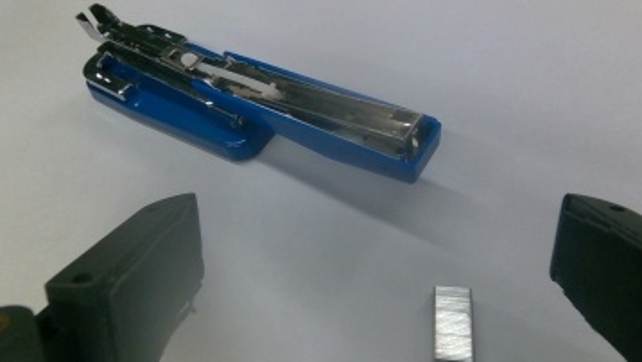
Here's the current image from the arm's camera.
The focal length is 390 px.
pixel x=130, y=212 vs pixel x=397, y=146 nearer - Pixel x=397, y=146.
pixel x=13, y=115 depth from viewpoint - 24.9 cm.
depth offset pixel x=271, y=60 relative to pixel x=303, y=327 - 8.9 cm.
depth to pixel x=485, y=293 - 13.6 cm.
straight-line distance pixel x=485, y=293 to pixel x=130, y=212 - 16.0 cm.
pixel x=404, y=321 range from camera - 13.6 cm.
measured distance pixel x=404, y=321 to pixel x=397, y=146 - 6.2 cm.
